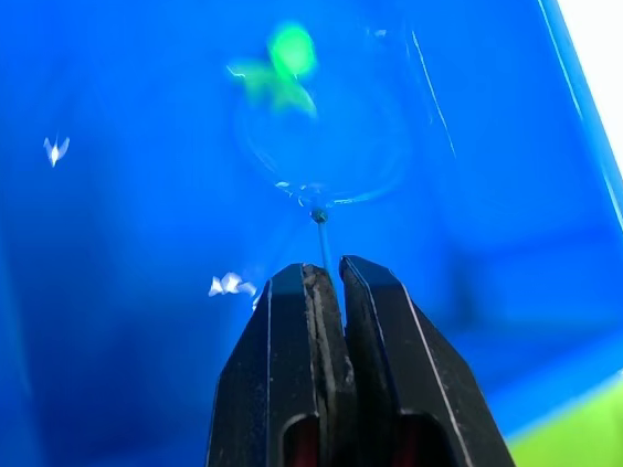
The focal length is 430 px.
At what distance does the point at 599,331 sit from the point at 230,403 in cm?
13.3

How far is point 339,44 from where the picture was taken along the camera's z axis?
0.186 meters

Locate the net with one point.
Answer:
(321, 212)

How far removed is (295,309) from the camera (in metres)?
0.073

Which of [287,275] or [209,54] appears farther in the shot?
[209,54]

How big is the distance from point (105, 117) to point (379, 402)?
131mm

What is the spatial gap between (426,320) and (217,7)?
0.488 feet

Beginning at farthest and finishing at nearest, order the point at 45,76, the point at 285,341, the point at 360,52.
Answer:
the point at 360,52
the point at 45,76
the point at 285,341

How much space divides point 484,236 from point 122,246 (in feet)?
0.449

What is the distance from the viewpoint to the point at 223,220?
15.1 centimetres

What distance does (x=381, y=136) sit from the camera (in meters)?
0.188

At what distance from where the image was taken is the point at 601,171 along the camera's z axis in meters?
0.141

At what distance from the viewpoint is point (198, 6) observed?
0.162 metres

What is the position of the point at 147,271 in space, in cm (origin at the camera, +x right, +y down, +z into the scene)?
(-5.2, 1.2, 13.6)

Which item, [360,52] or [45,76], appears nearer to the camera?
[45,76]

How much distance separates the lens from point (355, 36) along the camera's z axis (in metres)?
0.189

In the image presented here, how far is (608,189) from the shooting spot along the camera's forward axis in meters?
0.139

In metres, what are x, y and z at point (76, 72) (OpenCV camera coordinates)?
(-0.079, -0.054, 0.143)
